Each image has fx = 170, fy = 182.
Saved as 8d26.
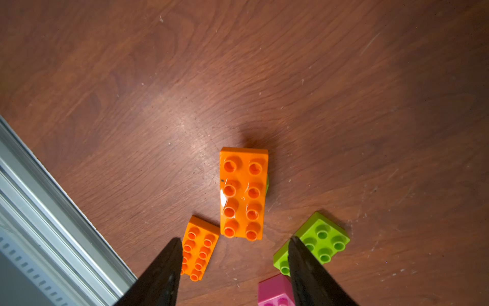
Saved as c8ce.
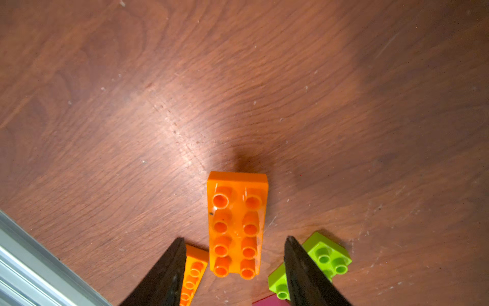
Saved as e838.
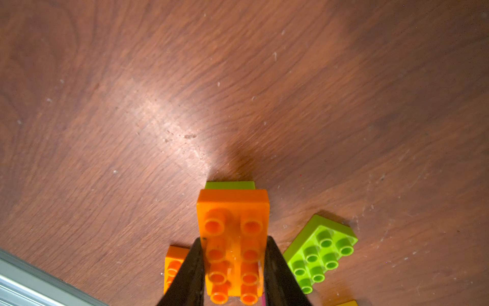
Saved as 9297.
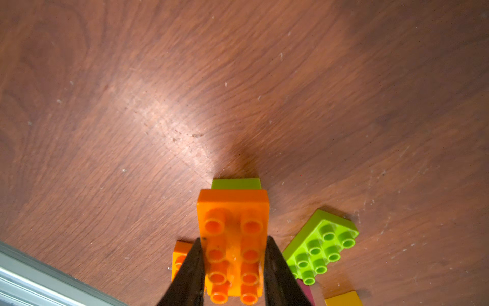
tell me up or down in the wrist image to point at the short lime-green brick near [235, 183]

Up

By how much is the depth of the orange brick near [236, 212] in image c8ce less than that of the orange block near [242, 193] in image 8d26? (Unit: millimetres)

25 millimeters

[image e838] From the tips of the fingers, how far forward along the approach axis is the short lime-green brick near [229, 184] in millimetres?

27 millimeters

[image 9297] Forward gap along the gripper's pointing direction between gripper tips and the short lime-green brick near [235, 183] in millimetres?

27 millimeters

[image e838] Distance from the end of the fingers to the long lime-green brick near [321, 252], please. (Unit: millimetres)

69 millimeters

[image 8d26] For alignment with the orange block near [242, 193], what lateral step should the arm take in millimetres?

3 millimeters to the right

